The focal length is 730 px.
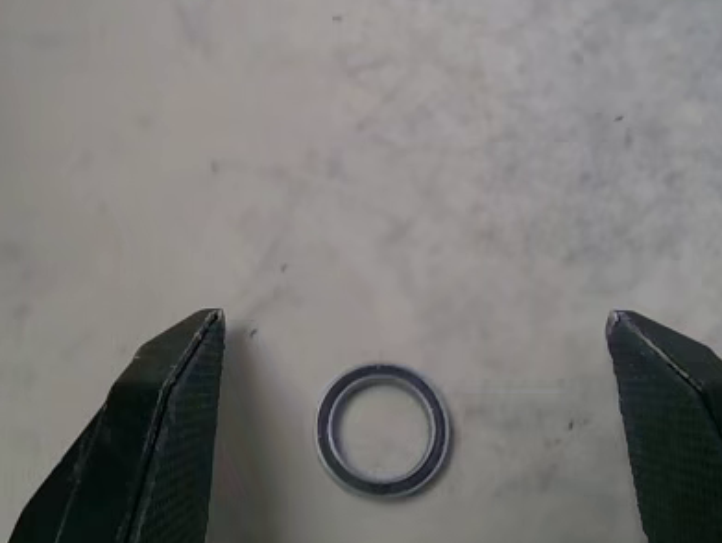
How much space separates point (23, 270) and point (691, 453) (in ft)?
0.325

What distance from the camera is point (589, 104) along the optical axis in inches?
5.10

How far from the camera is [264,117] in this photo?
127 millimetres

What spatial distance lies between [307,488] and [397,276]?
35 millimetres

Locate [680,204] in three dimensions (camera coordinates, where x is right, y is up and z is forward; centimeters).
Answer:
(5.4, 1.2, 12.3)

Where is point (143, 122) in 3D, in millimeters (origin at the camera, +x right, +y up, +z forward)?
(-38, 26, 126)

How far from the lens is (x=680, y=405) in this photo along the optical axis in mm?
85

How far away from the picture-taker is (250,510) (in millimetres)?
104

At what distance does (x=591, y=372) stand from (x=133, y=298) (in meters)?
0.072

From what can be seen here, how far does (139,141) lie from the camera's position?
4.89 inches

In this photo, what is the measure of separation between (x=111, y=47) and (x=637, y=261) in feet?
0.330

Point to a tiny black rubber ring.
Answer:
[386, 433]

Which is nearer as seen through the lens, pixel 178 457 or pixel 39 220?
pixel 178 457

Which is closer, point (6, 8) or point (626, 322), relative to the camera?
point (626, 322)

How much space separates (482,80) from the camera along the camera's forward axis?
0.429ft

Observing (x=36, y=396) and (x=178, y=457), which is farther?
(x=36, y=396)

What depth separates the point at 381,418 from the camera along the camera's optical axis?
0.108 metres

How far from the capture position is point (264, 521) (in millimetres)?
103
